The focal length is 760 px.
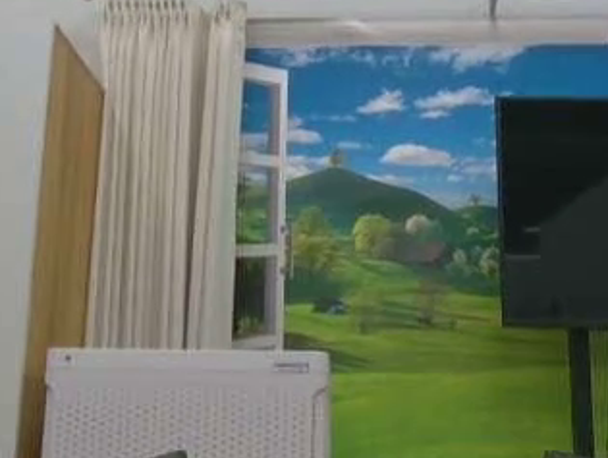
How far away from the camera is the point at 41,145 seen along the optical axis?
64.46 inches

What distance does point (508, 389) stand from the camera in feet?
6.316

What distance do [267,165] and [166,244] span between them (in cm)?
37.9

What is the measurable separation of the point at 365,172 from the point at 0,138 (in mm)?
929

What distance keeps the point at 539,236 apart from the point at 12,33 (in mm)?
1252

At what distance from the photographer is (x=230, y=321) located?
193.8 cm

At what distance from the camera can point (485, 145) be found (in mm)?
2075

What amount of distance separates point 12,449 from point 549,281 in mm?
1201

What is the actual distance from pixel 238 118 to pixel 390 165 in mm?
430

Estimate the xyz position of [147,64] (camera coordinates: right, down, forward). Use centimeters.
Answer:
(-41.5, -43.1, 207.5)

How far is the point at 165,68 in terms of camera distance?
6.787 feet

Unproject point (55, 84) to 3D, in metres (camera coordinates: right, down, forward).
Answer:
(-0.544, -0.313, 1.709)

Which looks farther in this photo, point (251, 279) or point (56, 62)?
point (251, 279)

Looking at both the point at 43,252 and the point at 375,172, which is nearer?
the point at 43,252

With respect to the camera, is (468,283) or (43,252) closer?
(43,252)

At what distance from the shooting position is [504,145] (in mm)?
1778

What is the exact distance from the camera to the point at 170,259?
1913 millimetres

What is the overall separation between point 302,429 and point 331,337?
572 millimetres

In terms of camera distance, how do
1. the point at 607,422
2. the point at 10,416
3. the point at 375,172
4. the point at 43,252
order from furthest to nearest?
the point at 375,172
the point at 607,422
the point at 43,252
the point at 10,416

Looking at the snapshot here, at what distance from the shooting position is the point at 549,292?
5.650ft

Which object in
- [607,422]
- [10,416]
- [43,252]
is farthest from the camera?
[607,422]

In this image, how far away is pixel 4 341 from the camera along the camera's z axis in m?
1.529

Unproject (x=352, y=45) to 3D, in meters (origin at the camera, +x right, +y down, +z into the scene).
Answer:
(0.136, -0.514, 2.203)
